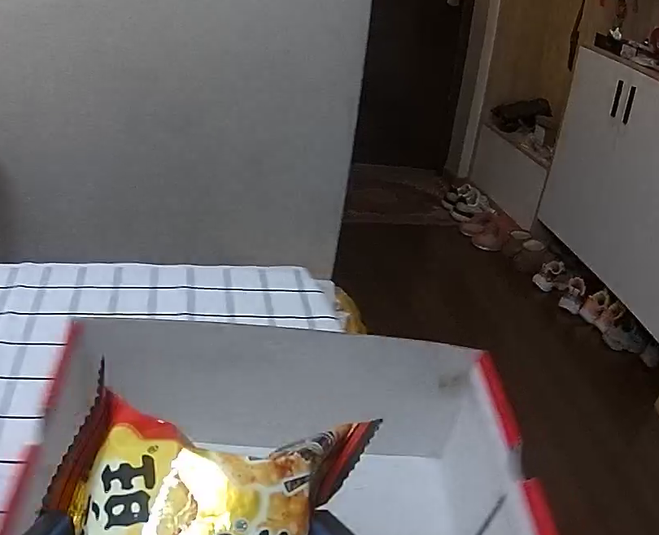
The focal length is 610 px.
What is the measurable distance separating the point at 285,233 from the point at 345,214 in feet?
4.093

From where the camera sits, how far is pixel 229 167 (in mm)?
1305

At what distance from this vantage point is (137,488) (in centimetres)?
12.3

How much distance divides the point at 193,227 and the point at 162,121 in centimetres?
26.1

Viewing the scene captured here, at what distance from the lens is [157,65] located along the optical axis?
3.774 feet

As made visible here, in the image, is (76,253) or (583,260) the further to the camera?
(583,260)

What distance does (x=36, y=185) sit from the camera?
119.3 cm

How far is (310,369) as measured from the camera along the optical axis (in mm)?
403

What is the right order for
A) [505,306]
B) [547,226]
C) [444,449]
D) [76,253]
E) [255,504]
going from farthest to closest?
[547,226], [505,306], [76,253], [444,449], [255,504]

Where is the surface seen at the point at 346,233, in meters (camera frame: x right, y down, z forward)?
(0.074, -0.139, 2.501)

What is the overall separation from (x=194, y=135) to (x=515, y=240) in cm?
169.8

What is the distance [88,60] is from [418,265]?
1.575 m

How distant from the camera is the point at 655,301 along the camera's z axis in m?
1.888

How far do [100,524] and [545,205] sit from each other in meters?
2.599

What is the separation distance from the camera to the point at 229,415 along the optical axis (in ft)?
1.358

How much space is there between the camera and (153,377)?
39.0 centimetres

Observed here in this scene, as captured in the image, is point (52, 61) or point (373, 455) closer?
point (373, 455)

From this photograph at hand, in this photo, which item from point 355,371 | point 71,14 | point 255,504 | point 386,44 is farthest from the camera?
point 386,44

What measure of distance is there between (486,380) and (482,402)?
0.014 metres

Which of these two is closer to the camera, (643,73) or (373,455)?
(373,455)

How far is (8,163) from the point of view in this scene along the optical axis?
114.9 cm

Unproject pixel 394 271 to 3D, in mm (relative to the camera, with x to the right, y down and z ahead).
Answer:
(247, 9, 2311)

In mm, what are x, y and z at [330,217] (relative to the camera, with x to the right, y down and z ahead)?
(5, -118, 1436)
